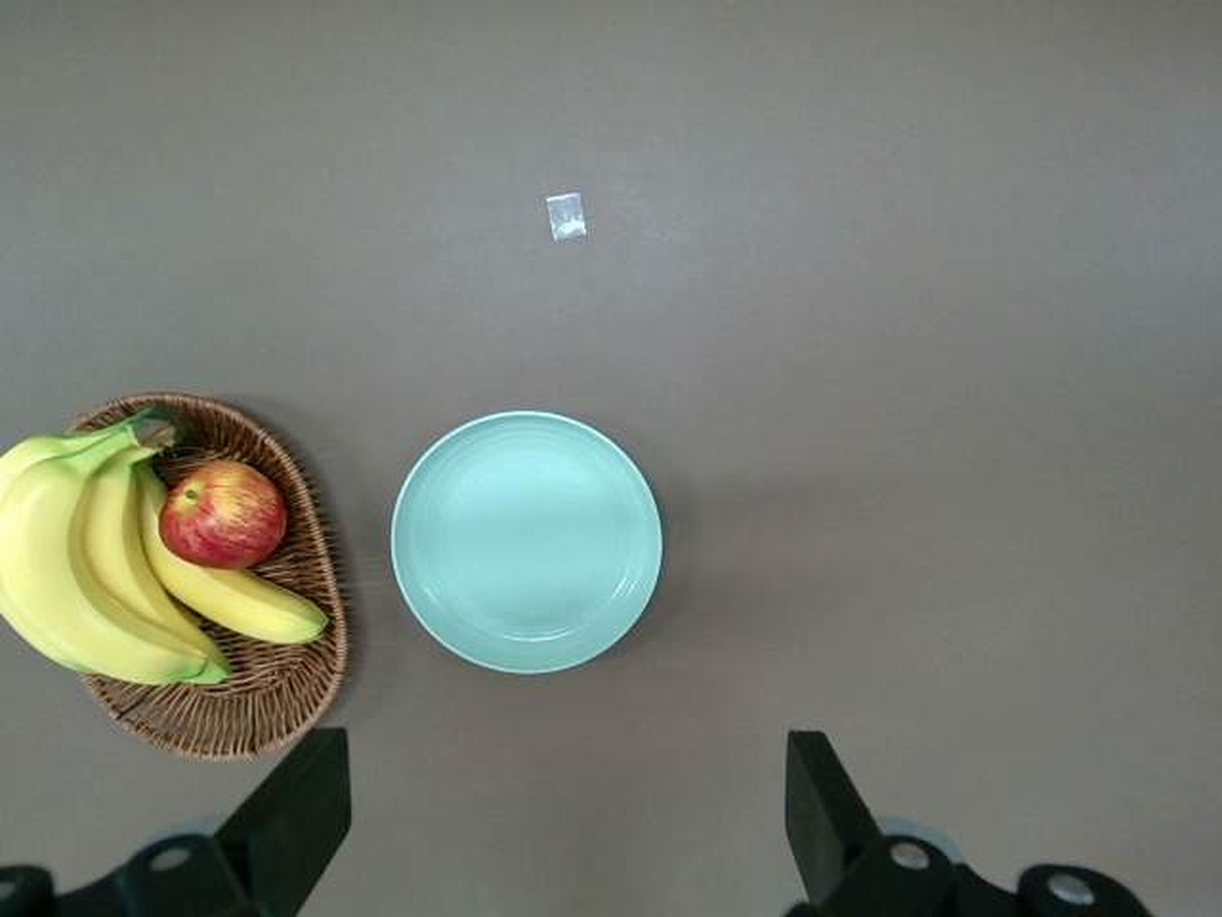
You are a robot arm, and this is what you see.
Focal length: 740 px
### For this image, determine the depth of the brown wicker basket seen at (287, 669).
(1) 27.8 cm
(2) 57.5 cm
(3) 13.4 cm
2

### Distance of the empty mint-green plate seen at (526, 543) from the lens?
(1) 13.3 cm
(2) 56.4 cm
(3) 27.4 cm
2

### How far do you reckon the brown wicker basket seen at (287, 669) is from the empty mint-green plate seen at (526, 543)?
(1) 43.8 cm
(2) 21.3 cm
2

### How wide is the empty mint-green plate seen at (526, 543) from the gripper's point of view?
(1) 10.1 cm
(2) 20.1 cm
2

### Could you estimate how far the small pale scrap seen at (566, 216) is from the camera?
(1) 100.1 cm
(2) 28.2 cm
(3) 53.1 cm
3

